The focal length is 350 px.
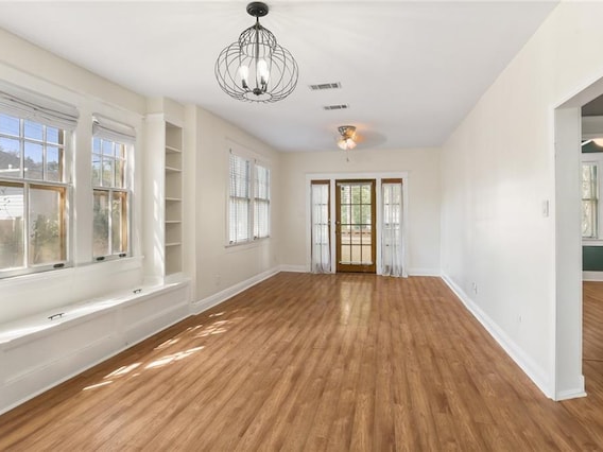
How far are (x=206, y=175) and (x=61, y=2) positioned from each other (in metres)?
2.74

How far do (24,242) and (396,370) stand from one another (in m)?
3.38

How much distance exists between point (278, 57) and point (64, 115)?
2.09m

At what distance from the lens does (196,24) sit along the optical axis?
2.74 meters

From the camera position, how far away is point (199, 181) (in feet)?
16.0

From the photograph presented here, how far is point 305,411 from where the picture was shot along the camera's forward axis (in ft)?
7.84

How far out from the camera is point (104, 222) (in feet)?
12.8

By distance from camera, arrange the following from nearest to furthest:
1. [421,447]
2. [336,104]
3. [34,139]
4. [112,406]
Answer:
[421,447] < [112,406] < [34,139] < [336,104]

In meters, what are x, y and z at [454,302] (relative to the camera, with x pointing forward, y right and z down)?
(5.28, 2.34, 1.17)

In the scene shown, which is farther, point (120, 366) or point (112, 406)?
point (120, 366)

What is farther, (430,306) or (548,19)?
(430,306)

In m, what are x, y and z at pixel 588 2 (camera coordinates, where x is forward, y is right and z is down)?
(2.08, 1.73, -1.35)

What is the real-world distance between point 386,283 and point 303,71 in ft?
14.8

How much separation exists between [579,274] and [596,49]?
4.89ft

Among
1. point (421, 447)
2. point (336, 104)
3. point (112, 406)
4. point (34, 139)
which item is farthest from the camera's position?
point (336, 104)

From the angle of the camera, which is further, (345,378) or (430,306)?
(430,306)

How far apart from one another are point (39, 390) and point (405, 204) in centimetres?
683

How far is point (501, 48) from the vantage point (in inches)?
120

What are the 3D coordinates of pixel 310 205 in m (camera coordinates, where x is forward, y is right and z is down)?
(8.15, 0.21, -0.48)

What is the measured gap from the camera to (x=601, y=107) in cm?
322

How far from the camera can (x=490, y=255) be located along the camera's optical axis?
4000 millimetres

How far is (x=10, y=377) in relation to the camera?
8.11 feet

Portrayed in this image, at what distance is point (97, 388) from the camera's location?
2.74m
